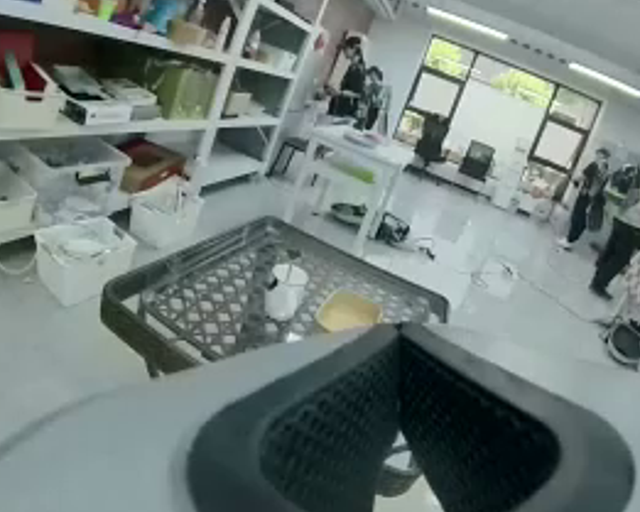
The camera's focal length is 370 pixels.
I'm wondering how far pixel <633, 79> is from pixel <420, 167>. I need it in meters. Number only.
3.38
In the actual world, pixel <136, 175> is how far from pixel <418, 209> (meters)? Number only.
3.10
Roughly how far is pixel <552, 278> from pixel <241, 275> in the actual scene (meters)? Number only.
3.60
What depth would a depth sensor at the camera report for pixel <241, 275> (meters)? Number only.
0.88
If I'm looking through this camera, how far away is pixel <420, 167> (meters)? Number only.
5.25
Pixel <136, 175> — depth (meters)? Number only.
1.95
